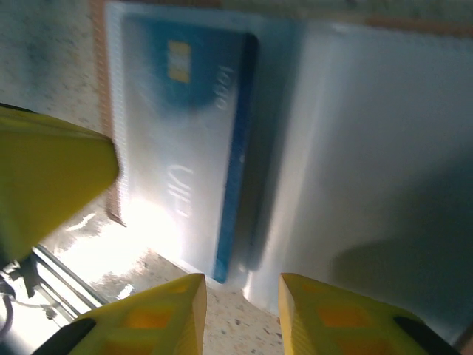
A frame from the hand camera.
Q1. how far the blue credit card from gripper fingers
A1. 6.8 centimetres

